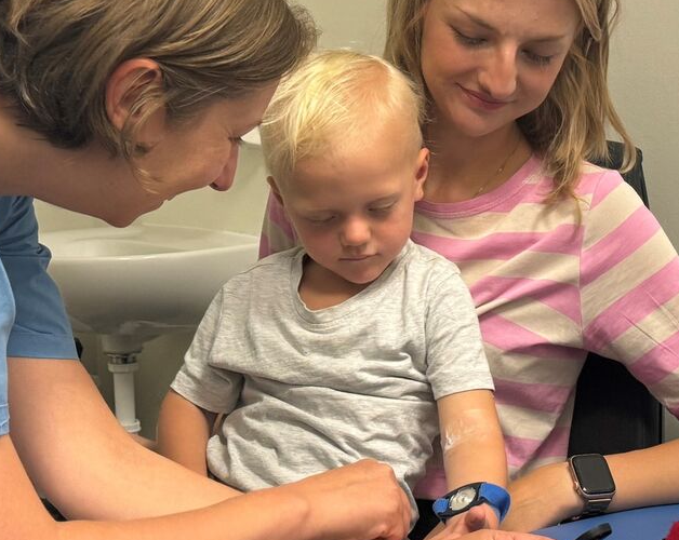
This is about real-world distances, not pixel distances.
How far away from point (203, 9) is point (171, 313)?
1.28 metres

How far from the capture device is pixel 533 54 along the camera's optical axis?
142 centimetres

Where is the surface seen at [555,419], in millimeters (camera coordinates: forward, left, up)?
(1480, -242, -168)

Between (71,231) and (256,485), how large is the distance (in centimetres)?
159

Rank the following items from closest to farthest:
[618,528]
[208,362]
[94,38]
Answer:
1. [94,38]
2. [618,528]
3. [208,362]

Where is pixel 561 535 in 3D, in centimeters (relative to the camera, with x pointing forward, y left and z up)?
(120, -20, -24)

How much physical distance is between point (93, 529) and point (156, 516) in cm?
16

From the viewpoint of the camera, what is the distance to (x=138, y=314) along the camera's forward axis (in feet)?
7.26

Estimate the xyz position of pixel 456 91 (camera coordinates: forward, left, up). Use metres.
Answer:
(1.44, -0.13, 0.20)

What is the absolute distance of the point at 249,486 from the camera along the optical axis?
1.36 meters

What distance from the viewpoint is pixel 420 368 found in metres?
1.35

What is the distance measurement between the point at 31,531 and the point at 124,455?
1.13ft

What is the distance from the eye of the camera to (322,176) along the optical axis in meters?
1.32

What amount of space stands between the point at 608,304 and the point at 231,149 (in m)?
0.53

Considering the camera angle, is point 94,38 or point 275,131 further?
point 275,131

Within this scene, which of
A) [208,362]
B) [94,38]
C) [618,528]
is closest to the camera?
[94,38]

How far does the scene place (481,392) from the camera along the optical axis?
130cm

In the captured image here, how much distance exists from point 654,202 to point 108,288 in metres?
0.91

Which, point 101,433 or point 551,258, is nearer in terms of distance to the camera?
point 101,433

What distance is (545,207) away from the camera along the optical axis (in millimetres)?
1461

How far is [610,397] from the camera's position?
148 cm

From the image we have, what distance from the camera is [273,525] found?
40.8 inches
